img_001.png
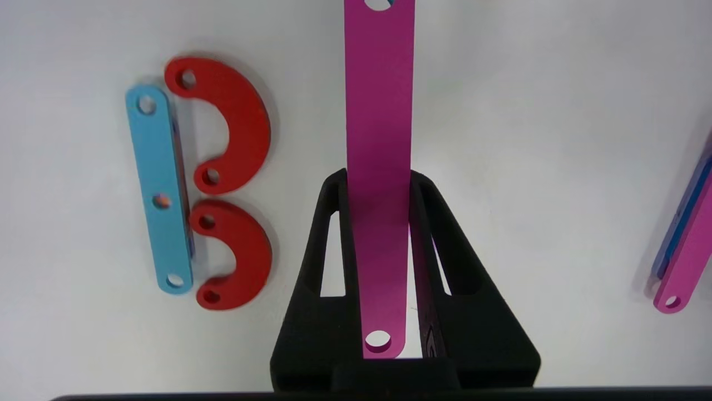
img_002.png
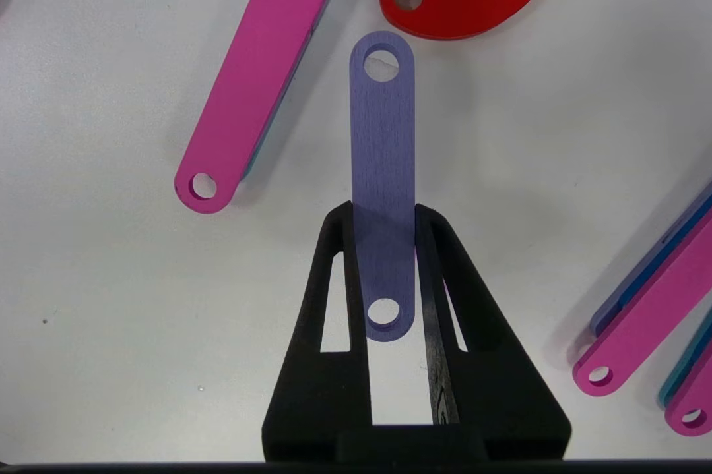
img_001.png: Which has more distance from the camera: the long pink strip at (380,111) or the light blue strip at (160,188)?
the light blue strip

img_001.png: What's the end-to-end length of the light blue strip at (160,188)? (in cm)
12.0 centimetres

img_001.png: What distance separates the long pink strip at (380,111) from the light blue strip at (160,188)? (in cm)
13.8 centimetres

